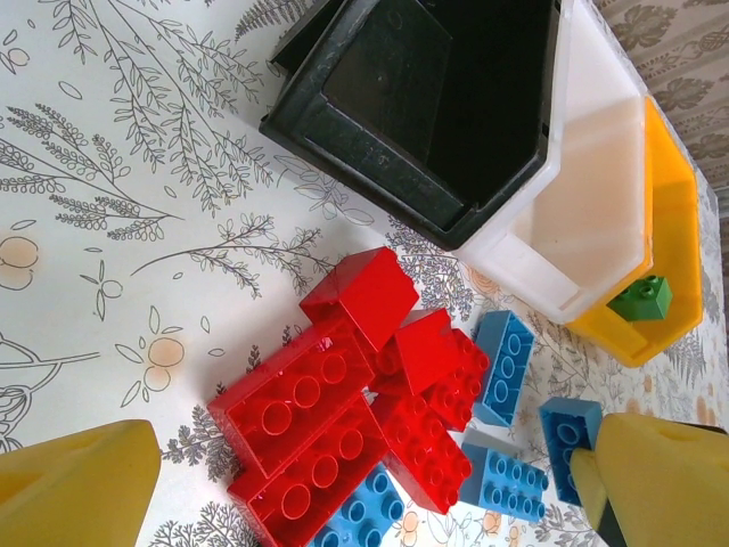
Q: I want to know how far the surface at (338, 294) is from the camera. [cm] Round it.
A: 19 cm
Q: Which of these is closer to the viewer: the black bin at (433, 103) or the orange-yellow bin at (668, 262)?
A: the black bin
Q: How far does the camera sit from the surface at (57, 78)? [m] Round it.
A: 0.16 m
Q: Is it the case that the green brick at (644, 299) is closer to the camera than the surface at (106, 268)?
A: no
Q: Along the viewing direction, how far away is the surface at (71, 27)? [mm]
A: 162 mm
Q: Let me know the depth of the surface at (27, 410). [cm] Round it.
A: 14 cm
